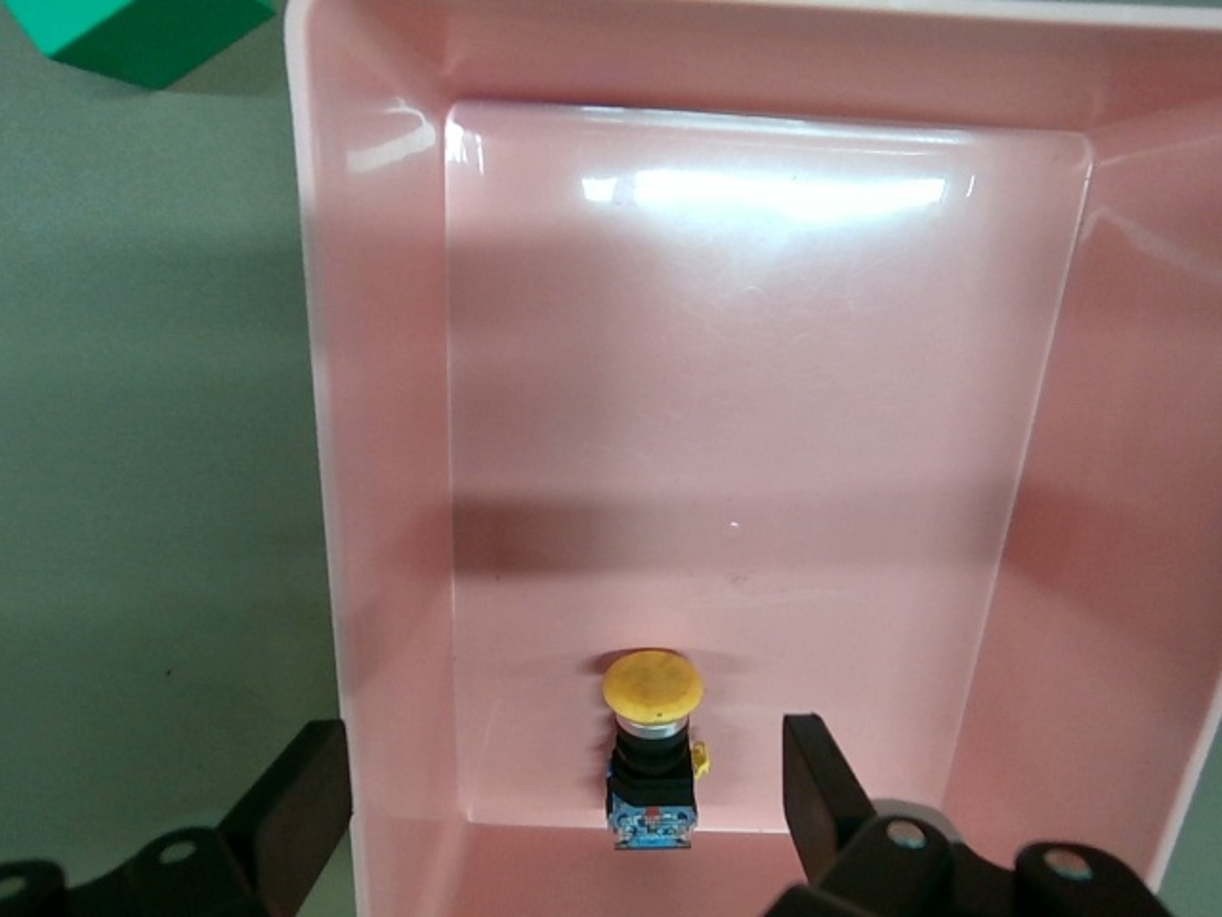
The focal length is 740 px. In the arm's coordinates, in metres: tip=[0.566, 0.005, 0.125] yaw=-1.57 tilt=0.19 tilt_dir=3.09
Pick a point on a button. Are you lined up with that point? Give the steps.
Button: pixel (652, 747)
Where the gripper would land: (586, 516)
Offset right in the picture ≈ 0.025 m
Offset up in the picture ≈ -0.084 m
Picture right, in the arm's axes = (cos(yaw), sin(yaw)) = (cos(-1.57), sin(-1.57)) = (0.001, -1.000)
Picture up, in the arm's axes = (-sin(yaw), cos(yaw)) = (1.000, 0.001)
Move = offset right * picture right + offset up * picture up = 0.025 * (0.001, -1.000) + (-0.084) * (1.000, 0.001) = (-0.084, -0.025) m
Target = tip + move = (0.566, 0.005) + (-0.084, -0.025) = (0.482, -0.020) m
Distance to move = sqrt((-0.084)^2 + (-0.025)^2) = 0.088 m
Lined up (within 0.02 m)? 0.088 >= 0.02, so no
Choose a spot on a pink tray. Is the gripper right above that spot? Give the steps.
Pink tray: pixel (382, 572)
Where the gripper would land: (586, 516)
Offset right in the picture ≈ -0.057 m
Offset up in the picture ≈ 0.011 m, after correcting for the viewing angle (in raw pixels, the point is below the landing spot)
Picture right, in the arm's axes = (cos(yaw), sin(yaw)) = (cos(-1.57), sin(-1.57)) = (0.001, -1.000)
Picture up, in the arm's axes = (-sin(yaw), cos(yaw)) = (1.000, 0.001)
Move = offset right * picture right + offset up * picture up = -0.057 * (0.001, -1.000) + 0.011 * (1.000, 0.001) = (0.011, 0.057) m
Target = tip + move = (0.566, 0.005) + (0.011, 0.057) = (0.577, 0.062) m
Distance to move = sqrt(0.011^2 + 0.057^2) = 0.058 m
Lined up (within 0.02 m)? 0.058 >= 0.02, so no
